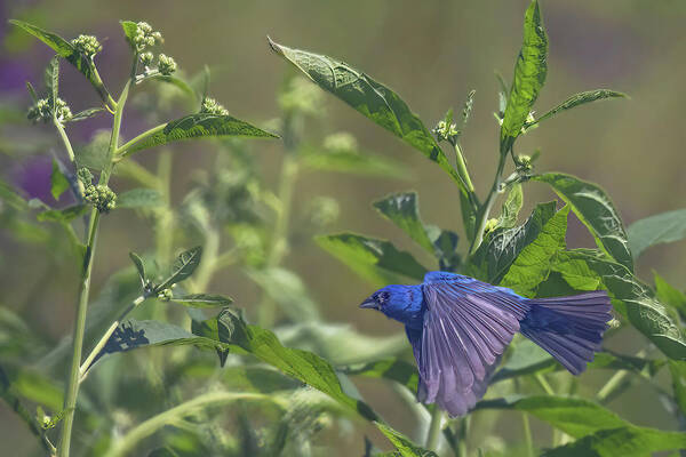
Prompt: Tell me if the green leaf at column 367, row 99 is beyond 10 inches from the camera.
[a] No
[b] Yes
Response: [b] Yes

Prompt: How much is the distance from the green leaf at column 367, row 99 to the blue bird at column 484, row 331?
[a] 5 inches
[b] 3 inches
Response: [a] 5 inches

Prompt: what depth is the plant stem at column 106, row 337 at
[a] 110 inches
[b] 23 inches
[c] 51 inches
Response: [b] 23 inches

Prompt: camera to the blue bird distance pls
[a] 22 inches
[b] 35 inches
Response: [a] 22 inches

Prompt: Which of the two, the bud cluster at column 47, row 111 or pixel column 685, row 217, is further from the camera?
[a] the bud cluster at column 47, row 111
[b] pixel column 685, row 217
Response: [b] pixel column 685, row 217

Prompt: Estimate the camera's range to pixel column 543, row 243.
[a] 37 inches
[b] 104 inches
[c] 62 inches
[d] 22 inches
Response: [d] 22 inches

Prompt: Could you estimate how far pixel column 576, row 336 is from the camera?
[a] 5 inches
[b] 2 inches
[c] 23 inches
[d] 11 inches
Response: [c] 23 inches

